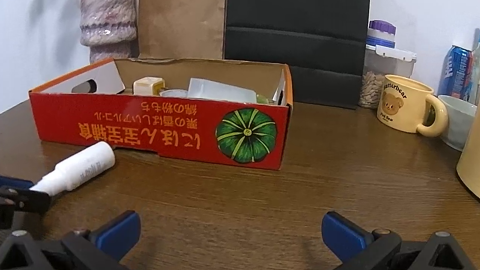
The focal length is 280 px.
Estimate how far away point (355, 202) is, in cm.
23.9
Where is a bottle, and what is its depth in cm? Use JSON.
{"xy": [81, 168], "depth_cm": 23.5}
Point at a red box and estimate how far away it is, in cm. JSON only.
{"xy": [164, 132], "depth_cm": 28.1}
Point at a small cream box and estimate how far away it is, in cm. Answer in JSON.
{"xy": [146, 86], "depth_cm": 45.2}
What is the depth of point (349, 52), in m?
0.44
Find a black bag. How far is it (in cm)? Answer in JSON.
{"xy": [297, 15], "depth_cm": 43.6}
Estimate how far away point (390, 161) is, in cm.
31.0
